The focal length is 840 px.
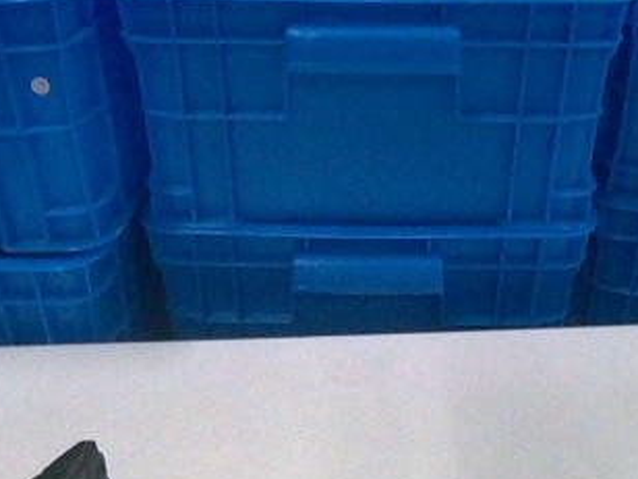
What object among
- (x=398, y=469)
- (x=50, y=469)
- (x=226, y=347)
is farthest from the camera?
(x=226, y=347)

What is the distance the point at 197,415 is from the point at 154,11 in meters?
0.239

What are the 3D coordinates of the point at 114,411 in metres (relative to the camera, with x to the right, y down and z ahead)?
(-0.118, 0.101, 0.498)

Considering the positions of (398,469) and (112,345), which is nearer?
(398,469)

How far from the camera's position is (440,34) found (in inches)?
19.22

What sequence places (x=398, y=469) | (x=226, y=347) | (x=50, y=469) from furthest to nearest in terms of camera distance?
(x=226, y=347) → (x=398, y=469) → (x=50, y=469)

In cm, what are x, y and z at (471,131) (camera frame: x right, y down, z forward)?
(9.8, -6.9, 53.5)

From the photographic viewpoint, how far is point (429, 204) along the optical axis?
56.3 cm

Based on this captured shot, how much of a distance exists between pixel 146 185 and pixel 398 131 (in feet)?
0.609

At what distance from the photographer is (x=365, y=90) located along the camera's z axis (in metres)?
0.522

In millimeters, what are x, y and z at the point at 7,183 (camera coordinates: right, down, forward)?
(-187, -33, 522)

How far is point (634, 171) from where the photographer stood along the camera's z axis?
58.9 centimetres

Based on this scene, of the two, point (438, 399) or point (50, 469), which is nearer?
point (50, 469)

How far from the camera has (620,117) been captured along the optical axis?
0.576 meters

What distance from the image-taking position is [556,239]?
1.870 feet

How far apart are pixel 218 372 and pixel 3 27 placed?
0.231 meters

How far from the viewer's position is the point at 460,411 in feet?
1.589

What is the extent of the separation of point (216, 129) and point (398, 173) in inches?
4.74

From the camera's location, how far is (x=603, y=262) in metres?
0.625

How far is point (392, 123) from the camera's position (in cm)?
53.4

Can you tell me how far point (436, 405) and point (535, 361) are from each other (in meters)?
0.076

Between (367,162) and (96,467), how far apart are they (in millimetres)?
461

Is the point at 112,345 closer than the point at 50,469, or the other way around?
the point at 50,469
